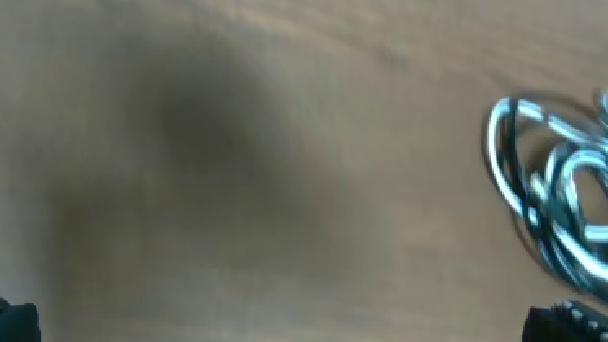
the point at (20, 222) depth from viewpoint: 9 inches
the point at (439, 72) camera distance: 13 inches
depth to the point at (587, 206): 13 inches
the point at (251, 145) depth value: 11 inches
